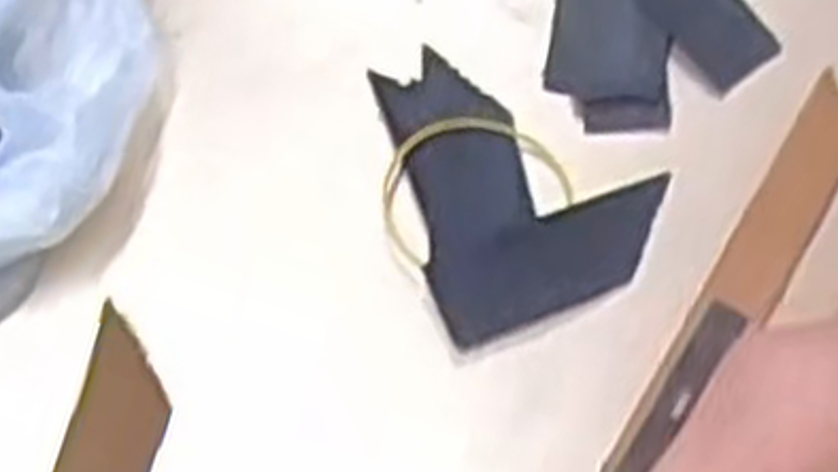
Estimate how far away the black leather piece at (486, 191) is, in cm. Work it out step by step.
Endpoints: (425, 47), (542, 327)
True span: about 7.6 cm
Span in the image = sqrt((542 - 425)^2 + (327 - 47)^2) = 303 px
Focal length: about 1640 px
Depth = focal length * true span / span in the image = 1640 * 7.6 / 303 = 41.1 cm
